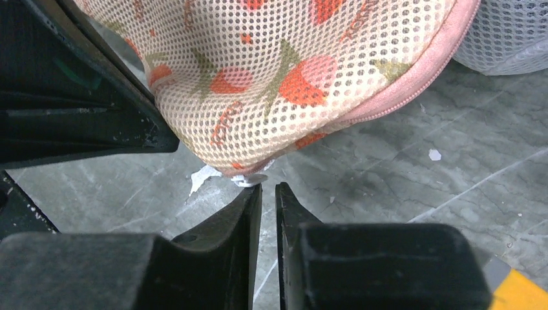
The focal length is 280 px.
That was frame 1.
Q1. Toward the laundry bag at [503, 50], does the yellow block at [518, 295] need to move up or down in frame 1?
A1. up

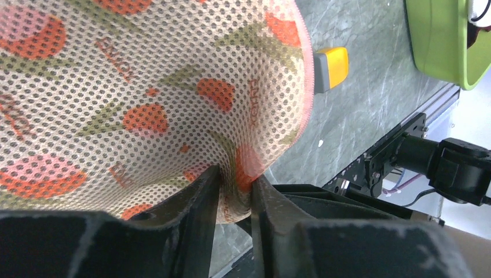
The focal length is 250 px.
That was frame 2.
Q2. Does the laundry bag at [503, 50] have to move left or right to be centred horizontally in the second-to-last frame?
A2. left

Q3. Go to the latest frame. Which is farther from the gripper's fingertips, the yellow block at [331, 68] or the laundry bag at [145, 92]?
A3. yellow block

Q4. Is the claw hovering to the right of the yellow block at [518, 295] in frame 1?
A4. Nope

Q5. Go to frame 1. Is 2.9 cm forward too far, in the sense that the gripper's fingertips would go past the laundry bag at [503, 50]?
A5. Nope

